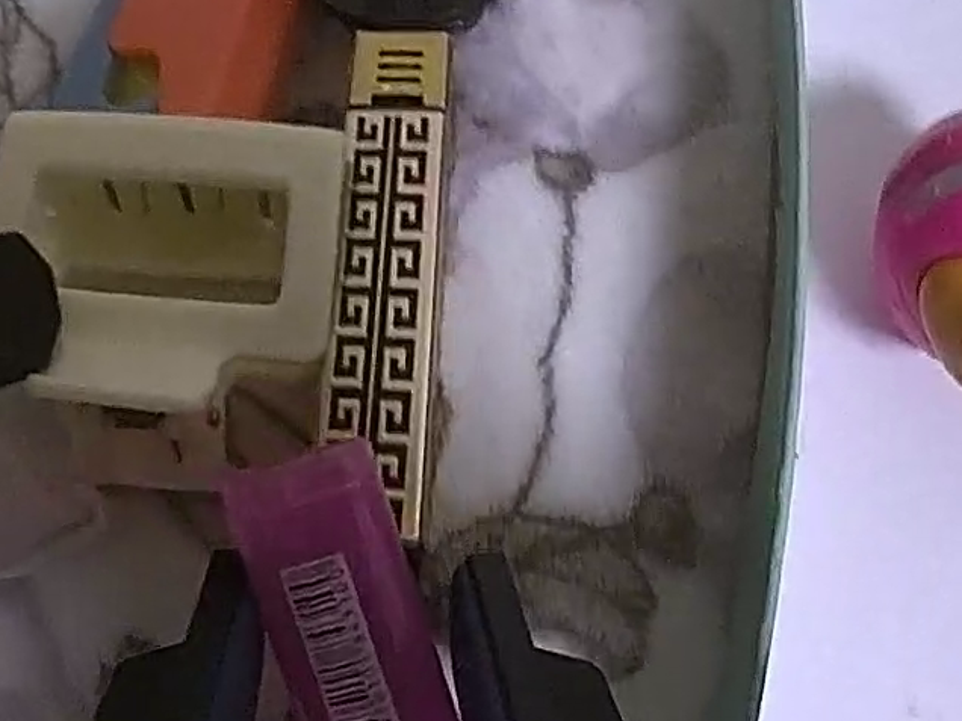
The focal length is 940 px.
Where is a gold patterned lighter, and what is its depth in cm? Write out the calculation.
Position in the image: (384, 363)
Edges: (335, 281), (438, 288)
Span in pixels = √((438 - 335)² + (288 - 281)²) = 103 px
Physical span ≈ 1.4 cm
Distance from the camera = focal length × physical span / span in pixels = 940 × 1.4 / 103 = 12.8 cm
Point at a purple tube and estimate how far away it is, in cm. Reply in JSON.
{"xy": [342, 608], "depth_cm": 10.5}
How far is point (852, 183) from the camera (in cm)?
13.8
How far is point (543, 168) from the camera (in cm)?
15.2
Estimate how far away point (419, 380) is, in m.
0.124
